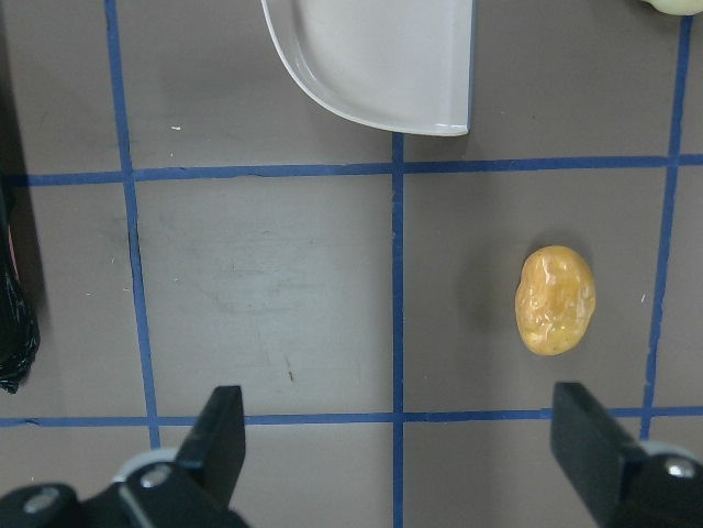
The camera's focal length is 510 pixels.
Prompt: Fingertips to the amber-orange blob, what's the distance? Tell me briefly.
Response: 30.3 cm, roughly.

